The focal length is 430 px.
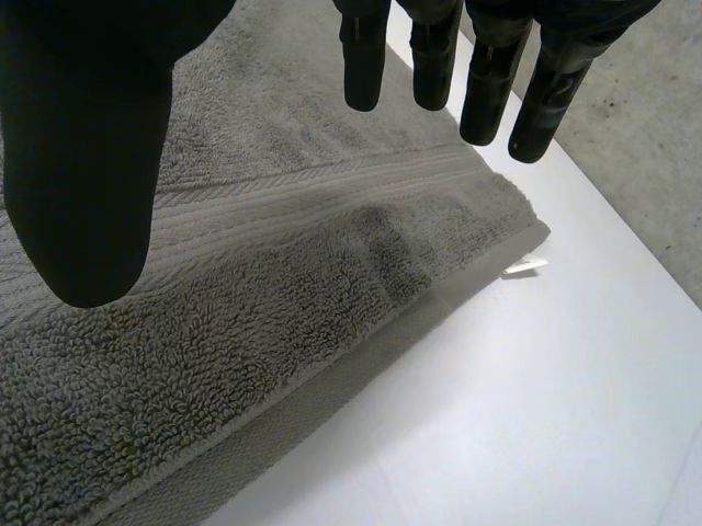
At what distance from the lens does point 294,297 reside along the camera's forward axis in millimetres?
171

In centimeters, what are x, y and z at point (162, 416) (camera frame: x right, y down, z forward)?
(-5.2, 4.4, 12.1)

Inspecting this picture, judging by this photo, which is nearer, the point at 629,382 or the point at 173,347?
the point at 173,347

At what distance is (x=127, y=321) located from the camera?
13.1 cm

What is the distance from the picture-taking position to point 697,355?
0.402 metres

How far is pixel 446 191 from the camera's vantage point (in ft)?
0.984

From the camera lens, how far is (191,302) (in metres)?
0.146

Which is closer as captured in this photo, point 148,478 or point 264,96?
point 148,478

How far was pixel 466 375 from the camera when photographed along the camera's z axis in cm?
20.5

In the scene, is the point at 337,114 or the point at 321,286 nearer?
the point at 321,286

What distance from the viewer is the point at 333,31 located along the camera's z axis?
34.7cm

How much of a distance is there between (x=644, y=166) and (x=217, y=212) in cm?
57.1

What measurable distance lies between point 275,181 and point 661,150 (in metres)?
0.537

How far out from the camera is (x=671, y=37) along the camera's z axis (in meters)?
0.503

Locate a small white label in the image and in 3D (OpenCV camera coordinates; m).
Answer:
[523,267], at (0.123, 0.006, 0.301)

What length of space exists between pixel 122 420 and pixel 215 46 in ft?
0.684

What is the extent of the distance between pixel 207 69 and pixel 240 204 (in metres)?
0.093

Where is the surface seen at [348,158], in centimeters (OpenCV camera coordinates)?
(0.1, -5.9, 25.4)
